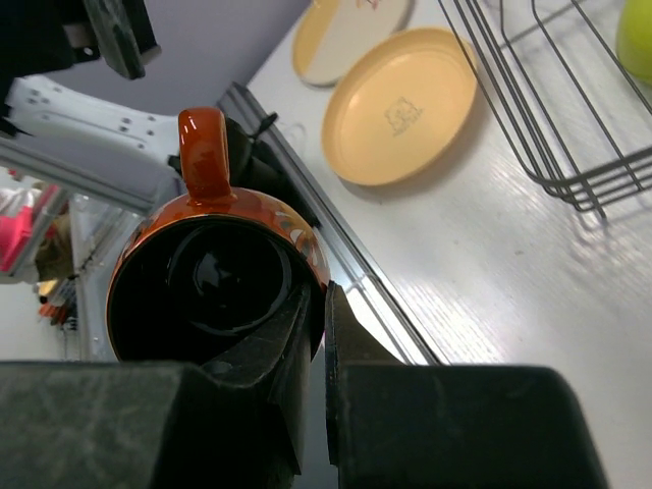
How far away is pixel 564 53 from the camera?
373 mm

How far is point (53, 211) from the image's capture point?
114.4 cm

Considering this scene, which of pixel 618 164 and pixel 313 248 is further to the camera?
pixel 618 164

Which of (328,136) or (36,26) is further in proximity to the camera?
(328,136)

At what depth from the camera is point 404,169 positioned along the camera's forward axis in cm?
43.1

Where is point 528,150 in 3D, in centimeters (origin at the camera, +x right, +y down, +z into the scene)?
(17.8, -8.5, 36.5)

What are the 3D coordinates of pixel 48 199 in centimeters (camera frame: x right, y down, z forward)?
(-82.8, -12.6, 114.7)

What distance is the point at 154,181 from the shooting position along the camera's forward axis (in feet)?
2.62

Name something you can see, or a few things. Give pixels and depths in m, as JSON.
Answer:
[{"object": "mug", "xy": [220, 280], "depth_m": 0.166}]

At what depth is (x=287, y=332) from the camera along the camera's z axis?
0.09 m

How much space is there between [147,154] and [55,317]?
6.826 ft

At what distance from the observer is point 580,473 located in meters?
0.03

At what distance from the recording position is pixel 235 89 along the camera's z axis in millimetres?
728

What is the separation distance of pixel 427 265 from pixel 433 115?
168mm

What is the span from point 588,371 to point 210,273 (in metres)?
0.28

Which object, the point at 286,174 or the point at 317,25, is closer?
the point at 286,174

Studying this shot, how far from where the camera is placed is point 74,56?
0.17 m
